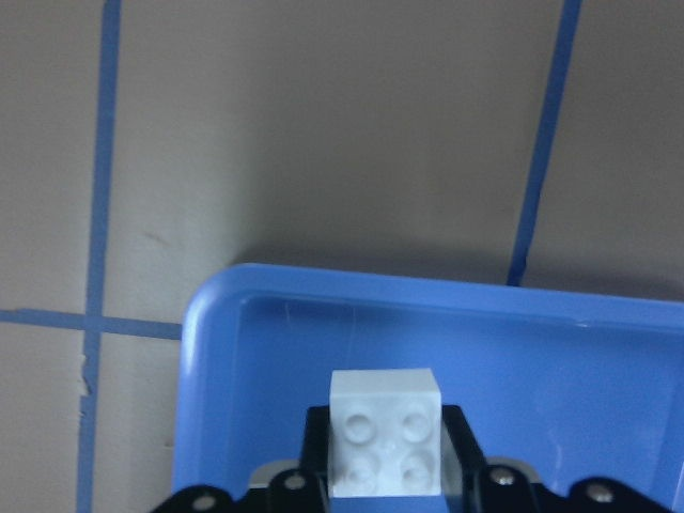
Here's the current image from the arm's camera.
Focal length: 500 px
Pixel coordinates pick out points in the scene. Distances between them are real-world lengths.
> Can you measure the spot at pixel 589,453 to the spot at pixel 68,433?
309 mm
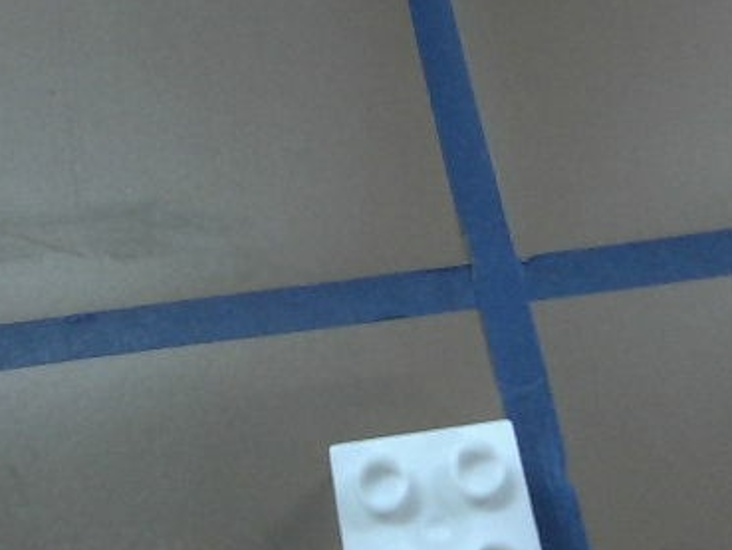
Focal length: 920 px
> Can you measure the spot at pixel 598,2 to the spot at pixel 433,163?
59 mm
